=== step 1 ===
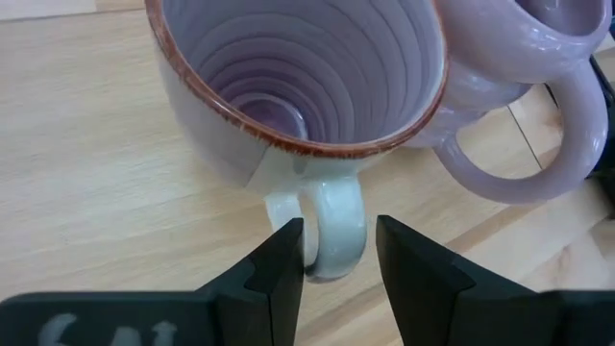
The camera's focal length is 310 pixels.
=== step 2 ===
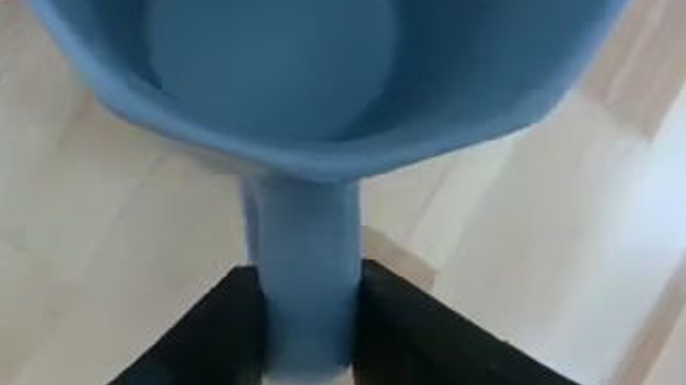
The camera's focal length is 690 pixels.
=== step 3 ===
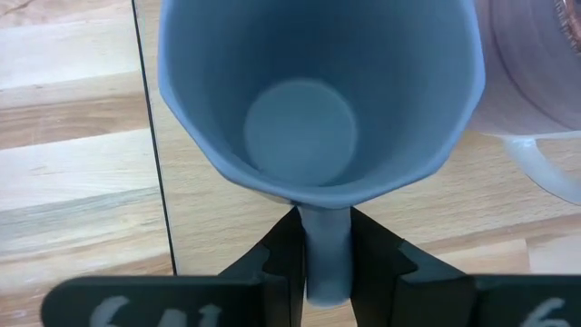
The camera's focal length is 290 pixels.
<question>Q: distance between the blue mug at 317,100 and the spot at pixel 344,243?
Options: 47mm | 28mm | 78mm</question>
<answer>78mm</answer>
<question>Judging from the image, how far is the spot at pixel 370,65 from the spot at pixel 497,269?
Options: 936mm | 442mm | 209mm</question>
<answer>209mm</answer>
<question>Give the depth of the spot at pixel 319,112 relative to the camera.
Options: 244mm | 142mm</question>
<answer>142mm</answer>
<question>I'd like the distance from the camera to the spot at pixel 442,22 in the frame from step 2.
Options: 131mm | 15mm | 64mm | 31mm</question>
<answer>131mm</answer>
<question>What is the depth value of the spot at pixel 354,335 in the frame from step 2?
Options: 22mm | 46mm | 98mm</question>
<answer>98mm</answer>
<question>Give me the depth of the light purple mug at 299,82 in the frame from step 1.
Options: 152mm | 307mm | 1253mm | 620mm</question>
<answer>152mm</answer>
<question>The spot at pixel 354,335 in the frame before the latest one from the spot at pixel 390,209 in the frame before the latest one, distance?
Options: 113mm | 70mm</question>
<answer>113mm</answer>
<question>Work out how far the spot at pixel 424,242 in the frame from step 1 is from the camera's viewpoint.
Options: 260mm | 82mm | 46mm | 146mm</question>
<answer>82mm</answer>
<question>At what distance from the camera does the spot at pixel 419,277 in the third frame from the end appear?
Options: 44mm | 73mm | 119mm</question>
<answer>73mm</answer>
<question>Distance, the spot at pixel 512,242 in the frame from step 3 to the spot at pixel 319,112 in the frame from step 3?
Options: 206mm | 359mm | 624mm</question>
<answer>206mm</answer>
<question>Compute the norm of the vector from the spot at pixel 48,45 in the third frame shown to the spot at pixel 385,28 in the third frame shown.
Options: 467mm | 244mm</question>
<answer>244mm</answer>
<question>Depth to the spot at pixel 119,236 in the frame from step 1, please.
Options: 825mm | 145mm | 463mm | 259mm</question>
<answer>145mm</answer>
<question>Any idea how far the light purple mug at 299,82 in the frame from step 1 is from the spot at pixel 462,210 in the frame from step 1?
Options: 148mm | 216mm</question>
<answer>148mm</answer>
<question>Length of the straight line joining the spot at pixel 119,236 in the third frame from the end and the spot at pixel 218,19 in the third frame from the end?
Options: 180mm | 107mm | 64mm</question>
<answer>107mm</answer>
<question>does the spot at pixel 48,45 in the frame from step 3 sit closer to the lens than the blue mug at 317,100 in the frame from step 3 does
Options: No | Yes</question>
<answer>No</answer>
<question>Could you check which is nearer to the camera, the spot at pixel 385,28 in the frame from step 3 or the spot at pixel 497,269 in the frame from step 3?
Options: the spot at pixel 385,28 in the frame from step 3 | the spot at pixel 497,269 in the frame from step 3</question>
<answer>the spot at pixel 385,28 in the frame from step 3</answer>
